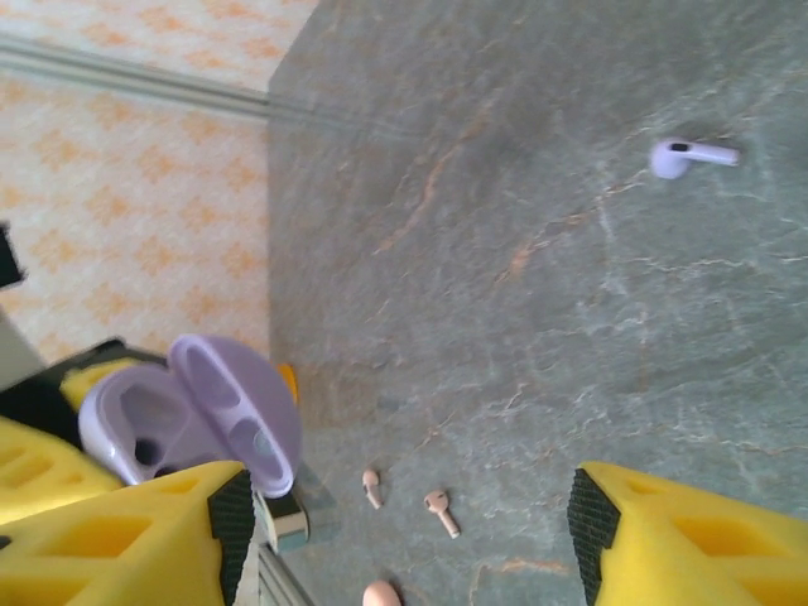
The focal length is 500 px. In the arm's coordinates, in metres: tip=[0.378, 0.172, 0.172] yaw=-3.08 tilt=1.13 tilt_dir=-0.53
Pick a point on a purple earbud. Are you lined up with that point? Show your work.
Purple earbud: pixel (688, 157)
Going straight down, the gripper lands at: (798, 416)
Gap right in the image ≈ -0.026 m
Gap up in the image ≈ 0.098 m
Image right, in the arm's axes = (cos(yaw), sin(yaw)) = (cos(-3.08), sin(-3.08)) = (-0.998, -0.062)
Image up, in the arm's axes = (-sin(yaw), cos(yaw)) = (0.062, -0.998)
Move = gap right × image right + gap up × image up = -0.026 × (-0.998, -0.062) + 0.098 × (0.062, -0.998) = (0.032, -0.096) m
Goal = tip + move = (0.378, 0.172) + (0.032, -0.096) = (0.410, 0.076) m
Length of the move = √(0.032² + (-0.096)²) = 0.101 m
Lined up (within 0.02 m)? 0.101 ≥ 0.02, so no
